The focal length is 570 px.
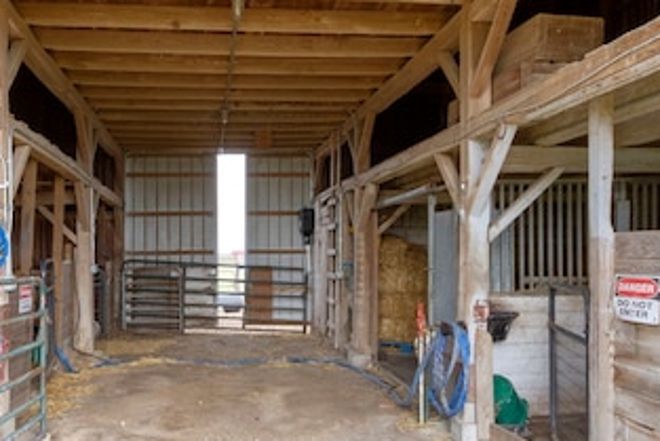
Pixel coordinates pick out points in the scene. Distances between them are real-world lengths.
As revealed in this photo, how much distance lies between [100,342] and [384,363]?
14.6 feet

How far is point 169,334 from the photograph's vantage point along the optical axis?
1001 centimetres

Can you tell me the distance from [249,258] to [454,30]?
7.53 metres

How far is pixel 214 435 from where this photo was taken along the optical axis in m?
4.21

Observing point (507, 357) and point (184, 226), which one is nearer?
point (507, 357)

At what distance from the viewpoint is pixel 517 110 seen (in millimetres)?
3939

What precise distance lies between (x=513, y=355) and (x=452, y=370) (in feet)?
2.71

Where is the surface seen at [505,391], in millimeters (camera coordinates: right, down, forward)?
(1343, 1371, 4726)

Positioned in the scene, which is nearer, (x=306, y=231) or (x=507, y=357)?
(x=507, y=357)

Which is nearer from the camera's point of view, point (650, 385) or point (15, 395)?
point (650, 385)

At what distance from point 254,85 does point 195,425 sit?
419 cm

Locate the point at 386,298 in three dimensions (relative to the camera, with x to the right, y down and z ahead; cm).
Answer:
(77, 118, 863)

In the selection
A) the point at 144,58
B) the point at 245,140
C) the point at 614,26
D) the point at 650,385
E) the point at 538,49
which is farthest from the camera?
the point at 245,140

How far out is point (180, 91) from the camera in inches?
281

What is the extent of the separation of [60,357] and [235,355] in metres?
2.51

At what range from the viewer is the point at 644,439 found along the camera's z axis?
121 inches

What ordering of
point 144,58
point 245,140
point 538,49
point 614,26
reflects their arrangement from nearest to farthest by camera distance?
point 538,49 → point 144,58 → point 614,26 → point 245,140

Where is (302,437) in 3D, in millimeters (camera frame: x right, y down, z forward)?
(-234, 1673, 4306)

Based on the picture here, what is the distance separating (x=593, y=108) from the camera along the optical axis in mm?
3450

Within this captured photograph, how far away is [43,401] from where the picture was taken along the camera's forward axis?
3.84 meters

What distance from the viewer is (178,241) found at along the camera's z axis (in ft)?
37.2

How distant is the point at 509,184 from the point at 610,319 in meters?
2.34

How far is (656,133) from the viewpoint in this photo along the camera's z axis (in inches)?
168
